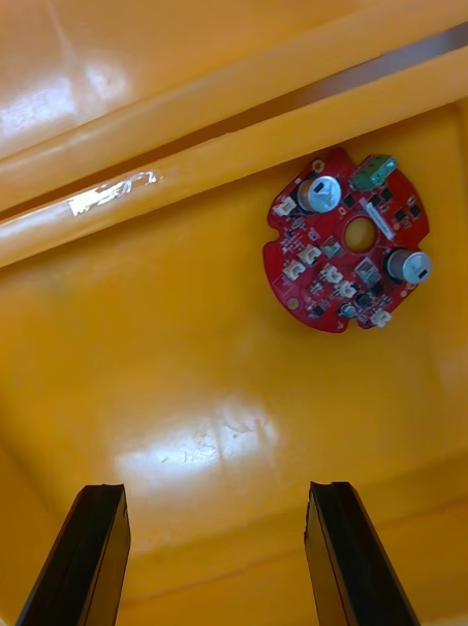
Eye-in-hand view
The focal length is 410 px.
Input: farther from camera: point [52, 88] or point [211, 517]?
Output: point [211, 517]
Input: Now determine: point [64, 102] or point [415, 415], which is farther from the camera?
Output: point [415, 415]
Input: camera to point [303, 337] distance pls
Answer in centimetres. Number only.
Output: 23.8
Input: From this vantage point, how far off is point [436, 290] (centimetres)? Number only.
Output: 23.6
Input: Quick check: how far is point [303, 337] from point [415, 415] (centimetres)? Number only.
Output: 9.8
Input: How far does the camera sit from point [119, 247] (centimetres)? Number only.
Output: 20.9
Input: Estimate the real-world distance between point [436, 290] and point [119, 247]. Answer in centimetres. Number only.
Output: 17.9
